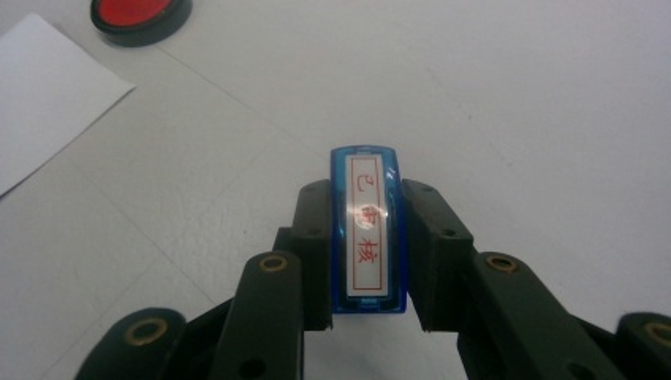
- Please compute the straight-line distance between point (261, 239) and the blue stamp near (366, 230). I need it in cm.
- About 9.8 cm
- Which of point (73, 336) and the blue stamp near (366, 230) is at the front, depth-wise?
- The blue stamp near (366, 230)
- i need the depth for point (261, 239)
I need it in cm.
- About 17.4 cm
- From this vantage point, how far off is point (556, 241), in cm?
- About 16.4 cm
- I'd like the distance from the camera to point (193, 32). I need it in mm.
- About 241 mm
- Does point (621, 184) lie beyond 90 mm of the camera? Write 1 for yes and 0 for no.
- 1
